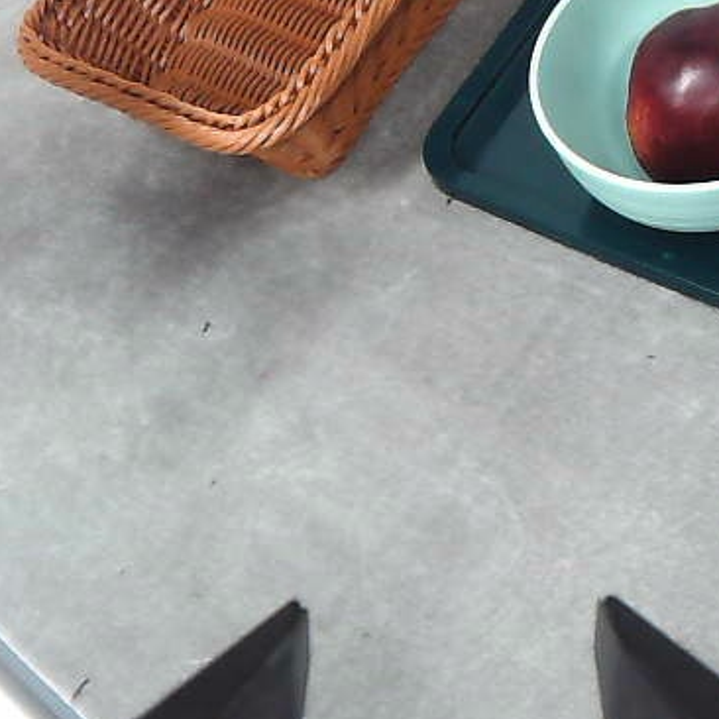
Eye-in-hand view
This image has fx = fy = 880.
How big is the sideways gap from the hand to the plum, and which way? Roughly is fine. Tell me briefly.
9 cm to the right, approximately.
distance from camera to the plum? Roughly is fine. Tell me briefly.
Somewhere near 29 cm.
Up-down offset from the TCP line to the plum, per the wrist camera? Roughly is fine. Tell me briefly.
A correction of 7 cm up.
